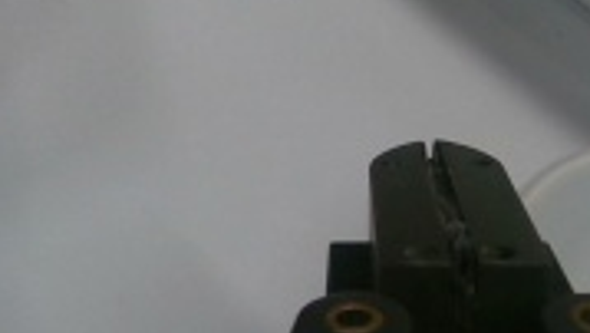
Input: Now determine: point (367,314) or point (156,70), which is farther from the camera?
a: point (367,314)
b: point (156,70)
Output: b
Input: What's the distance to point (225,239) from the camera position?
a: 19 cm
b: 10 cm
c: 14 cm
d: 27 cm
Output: a
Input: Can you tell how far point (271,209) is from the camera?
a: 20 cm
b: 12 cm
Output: a
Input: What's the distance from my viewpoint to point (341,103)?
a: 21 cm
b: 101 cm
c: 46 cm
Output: a
